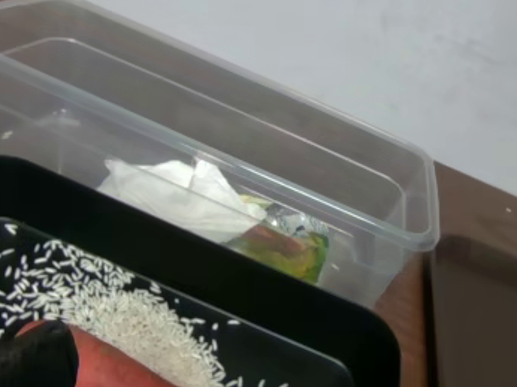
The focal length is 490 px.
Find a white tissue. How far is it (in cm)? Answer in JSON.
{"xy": [186, 193], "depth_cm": 30.6}
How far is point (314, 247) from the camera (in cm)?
30.8
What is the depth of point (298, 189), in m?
0.28
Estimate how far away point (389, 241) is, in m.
0.28
